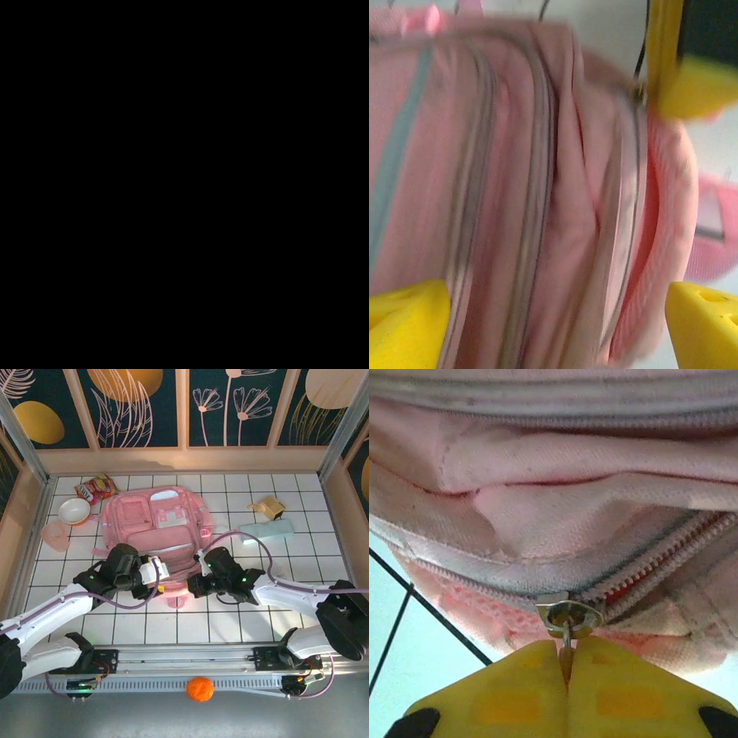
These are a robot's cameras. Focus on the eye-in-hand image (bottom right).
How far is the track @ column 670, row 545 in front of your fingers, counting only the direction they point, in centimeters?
About 0.5 cm.
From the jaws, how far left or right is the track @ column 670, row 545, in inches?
Right by 0.8 in.
